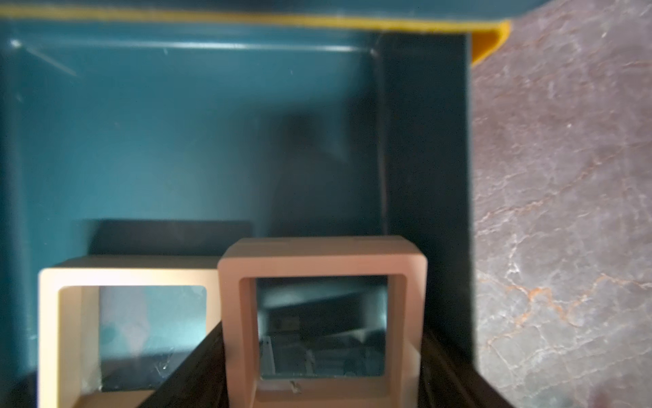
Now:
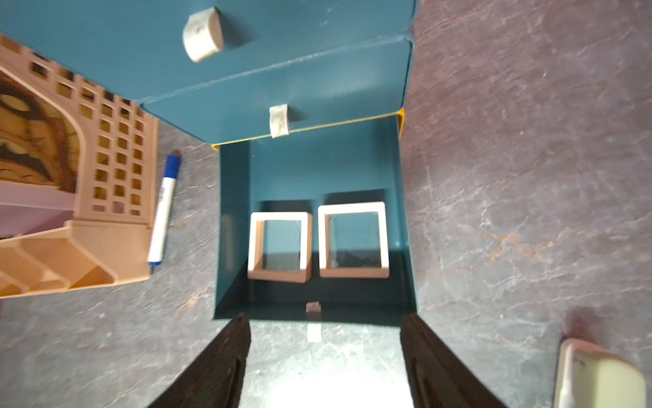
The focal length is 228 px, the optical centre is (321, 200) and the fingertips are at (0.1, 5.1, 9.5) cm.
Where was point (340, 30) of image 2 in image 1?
out of view
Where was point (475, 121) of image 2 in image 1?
[513, 96]
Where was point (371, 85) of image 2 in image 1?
out of view
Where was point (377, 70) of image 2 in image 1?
out of view
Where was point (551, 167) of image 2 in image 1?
[597, 184]
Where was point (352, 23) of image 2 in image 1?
out of view
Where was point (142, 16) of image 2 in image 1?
out of view
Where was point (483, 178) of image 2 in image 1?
[516, 196]
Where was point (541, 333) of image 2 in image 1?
out of view
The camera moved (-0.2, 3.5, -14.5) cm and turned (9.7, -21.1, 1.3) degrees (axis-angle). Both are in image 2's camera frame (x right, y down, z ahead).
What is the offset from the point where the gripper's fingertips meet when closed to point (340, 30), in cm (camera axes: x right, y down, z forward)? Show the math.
In image 1: out of view, so can't triangulate
Depth ≈ 10.9 cm
Right of the camera ≈ 0.9 cm
Down from the camera ≈ -7.6 cm
From the fingertips = (right, down, depth) - fingertips = (0.9, -7.6, 10.9) - (0.1, 5.1, 9.5) = (0.8, -12.7, 1.4) cm
Would closing now pinch that exact spot? no
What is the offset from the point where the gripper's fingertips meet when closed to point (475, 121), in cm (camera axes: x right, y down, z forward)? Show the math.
In image 1: (513, 96)
Lens distortion: small
With the camera's turn undone = (513, 96) rotated by (-9.7, 21.1, -1.3) degrees = (698, 91)
Parallax in x = 698 - 475 = 223 px
Pixels from centre = 698 - 321 = 377 px
Depth = (focal length × move right - pixels from centre × move ahead) / parallax = (228 × (-0.2) - 377 × (-14.5)) / 223 = (-45.6 - (-5466.5)) / 223 = 5420.9 / 223 = 24.3 cm
Right of the camera ≈ 16.4 cm
Down from the camera ≈ -7.8 cm
From the fingertips = (right, down, depth) - fingertips = (16.4, -7.8, 24.3) - (0.1, 5.1, 9.5) = (16.3, -12.9, 14.8) cm
Would closing now pinch that exact spot? no
